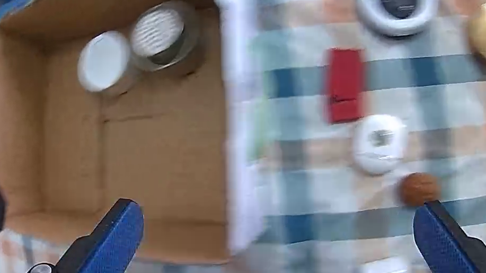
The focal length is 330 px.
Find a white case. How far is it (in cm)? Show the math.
Location: (378, 146)
Edges: (380, 114), (380, 174)
Apparent size = 174 − 114 = 60 px
Actual size ≈ 5.5 cm
Distance = focal length × actual size / apparent size = 330 × 5.5 / 60 = 30.2 cm
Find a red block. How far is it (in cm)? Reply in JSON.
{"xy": [344, 85], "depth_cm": 30.3}
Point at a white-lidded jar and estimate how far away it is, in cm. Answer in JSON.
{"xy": [104, 61], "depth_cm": 32.3}
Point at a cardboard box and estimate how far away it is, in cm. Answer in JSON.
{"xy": [14, 130], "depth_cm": 31.9}
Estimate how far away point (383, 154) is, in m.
0.283
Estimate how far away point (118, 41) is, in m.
0.320
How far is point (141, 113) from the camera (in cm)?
34.1
